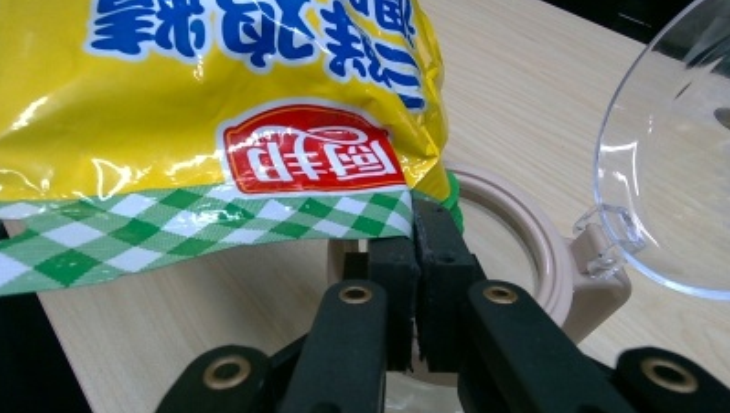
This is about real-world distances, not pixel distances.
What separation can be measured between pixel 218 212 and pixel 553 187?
261 mm

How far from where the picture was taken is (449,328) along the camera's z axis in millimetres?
76

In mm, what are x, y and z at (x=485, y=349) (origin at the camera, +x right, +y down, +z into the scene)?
(19, 23, 62)

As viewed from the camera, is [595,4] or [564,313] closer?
[564,313]

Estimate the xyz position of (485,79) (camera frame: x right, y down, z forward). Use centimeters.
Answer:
(11.4, -12.1, 37.4)

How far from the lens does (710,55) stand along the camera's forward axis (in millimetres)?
108

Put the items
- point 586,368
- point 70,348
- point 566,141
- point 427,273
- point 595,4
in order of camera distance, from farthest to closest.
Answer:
point 595,4, point 566,141, point 70,348, point 427,273, point 586,368

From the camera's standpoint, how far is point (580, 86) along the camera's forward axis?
382mm

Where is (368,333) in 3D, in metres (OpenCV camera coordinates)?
(0.001, 0.020, 0.062)

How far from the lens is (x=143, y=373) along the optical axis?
7.08 inches

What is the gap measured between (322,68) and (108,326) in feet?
0.580

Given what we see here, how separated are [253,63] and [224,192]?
0.031 m

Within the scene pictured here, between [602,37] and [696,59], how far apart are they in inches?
16.91

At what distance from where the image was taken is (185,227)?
3.15 inches

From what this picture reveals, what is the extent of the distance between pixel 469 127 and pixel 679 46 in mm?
213

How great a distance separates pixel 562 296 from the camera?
0.117m

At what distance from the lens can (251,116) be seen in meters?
0.092

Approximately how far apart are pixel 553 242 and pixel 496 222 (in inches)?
0.88

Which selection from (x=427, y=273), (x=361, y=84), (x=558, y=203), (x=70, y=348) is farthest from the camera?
(x=558, y=203)

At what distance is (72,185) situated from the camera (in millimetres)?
81

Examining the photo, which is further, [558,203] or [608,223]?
[558,203]

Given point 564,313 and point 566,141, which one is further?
point 566,141

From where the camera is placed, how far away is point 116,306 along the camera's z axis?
0.199m
